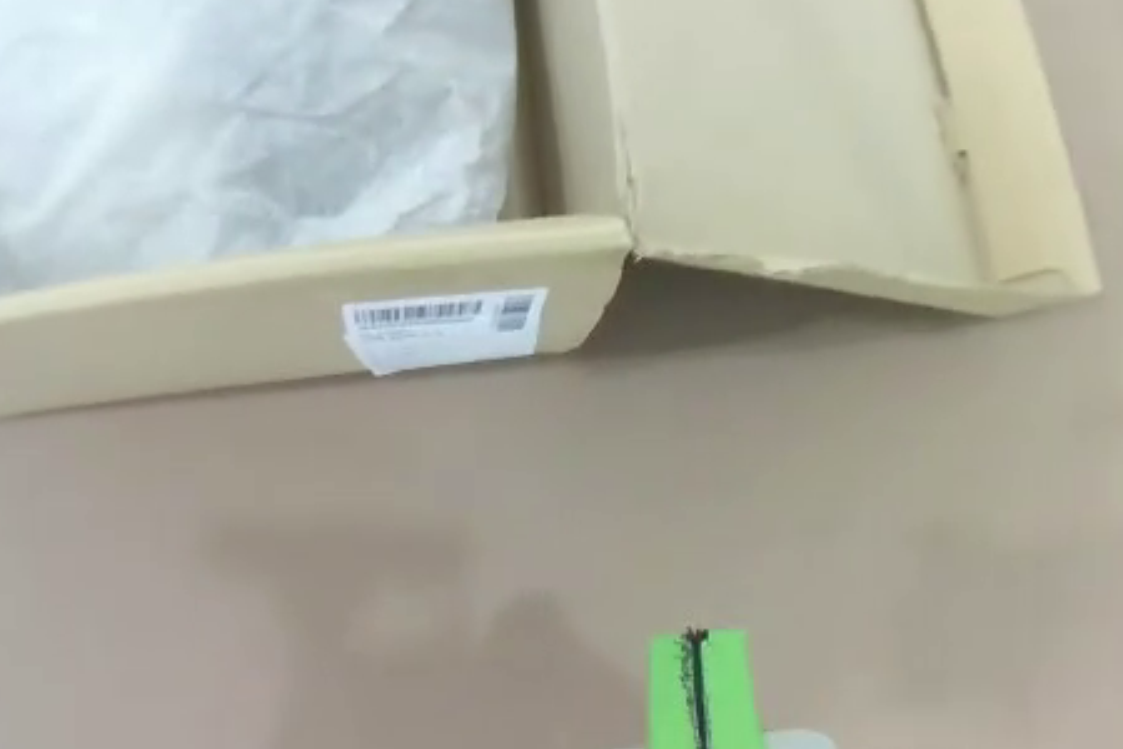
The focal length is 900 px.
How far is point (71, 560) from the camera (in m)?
0.259
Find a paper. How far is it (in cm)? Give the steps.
Pixel: (465, 328)
Endpoints: (345, 340), (541, 323)
Apparent size = √((541 - 345)² + (340 - 323)²) = 197 px
Real size ≈ 5.4 cm
Distance = focal length × real size / apparent size = 900 × 5.4 / 197 = 24.7 cm
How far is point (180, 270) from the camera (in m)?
0.172
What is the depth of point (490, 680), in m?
0.288
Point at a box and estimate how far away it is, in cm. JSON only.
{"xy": [787, 76], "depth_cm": 25.5}
